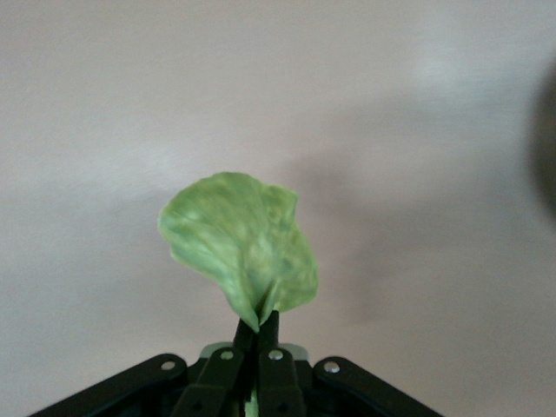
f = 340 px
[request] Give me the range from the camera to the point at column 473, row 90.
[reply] 8.9 inches.
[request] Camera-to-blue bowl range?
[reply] This image doesn't seem to have a blue bowl in it.
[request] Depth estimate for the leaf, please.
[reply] 5.3 inches.
